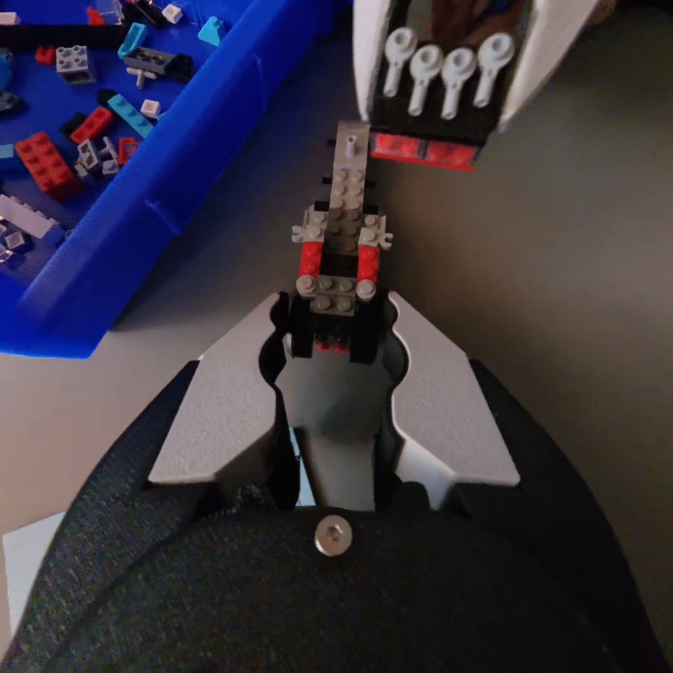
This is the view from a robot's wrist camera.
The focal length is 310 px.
> Tell me how far it is between the spot at (254,153) and the spot at (661,58).
[a] 38.5 centimetres
[b] 79.9 centimetres
[c] 26.7 centimetres
[d] 55.5 centimetres
c
> How far does the camera sit from the spot at (591,10)?
[a] 12.8 centimetres
[b] 7.5 centimetres
b
> Which is closer to where the photo was taken from, the spot at (21,370) or the spot at (661,58)?
[a] the spot at (21,370)
[b] the spot at (661,58)
a
> What distance separates the spot at (254,153) from the camera?
[a] 6.5 centimetres
[b] 17.1 centimetres
[c] 10.5 centimetres
[d] 27.9 centimetres
b
